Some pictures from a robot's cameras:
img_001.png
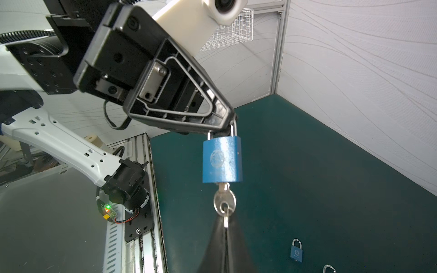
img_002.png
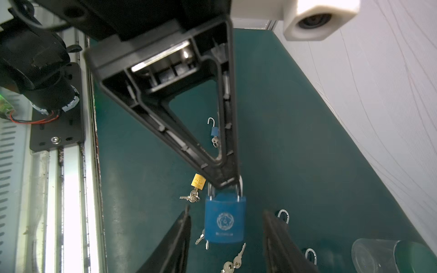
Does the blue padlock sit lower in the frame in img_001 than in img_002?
no
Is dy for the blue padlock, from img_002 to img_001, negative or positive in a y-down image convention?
negative
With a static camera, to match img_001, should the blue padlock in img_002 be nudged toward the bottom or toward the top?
toward the top
